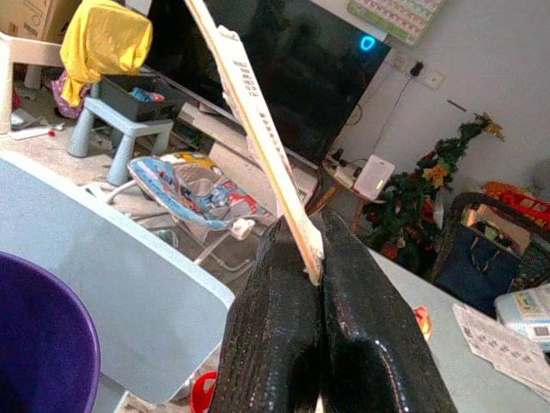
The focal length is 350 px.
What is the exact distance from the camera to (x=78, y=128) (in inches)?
56.36

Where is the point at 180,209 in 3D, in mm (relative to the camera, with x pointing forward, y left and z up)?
(960, 264, -21)

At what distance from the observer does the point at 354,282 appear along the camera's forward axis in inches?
2.51

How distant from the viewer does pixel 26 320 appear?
35.5 centimetres

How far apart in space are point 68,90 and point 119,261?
4.028 ft

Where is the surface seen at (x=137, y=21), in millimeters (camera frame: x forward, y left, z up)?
(1434, 574, 747)

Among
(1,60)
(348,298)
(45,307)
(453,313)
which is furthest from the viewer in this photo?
(1,60)

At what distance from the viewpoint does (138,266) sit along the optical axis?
1.262 feet

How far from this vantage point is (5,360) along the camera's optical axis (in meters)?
0.378

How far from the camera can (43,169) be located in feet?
1.319

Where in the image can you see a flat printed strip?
(250, 120)

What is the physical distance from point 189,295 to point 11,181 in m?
0.242

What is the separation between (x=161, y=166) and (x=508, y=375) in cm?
110.8

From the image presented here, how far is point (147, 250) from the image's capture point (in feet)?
1.242

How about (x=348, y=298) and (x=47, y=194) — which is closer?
(x=348, y=298)

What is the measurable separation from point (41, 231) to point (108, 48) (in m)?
1.211

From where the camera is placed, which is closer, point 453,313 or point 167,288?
point 167,288

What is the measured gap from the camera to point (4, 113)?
1.344 m
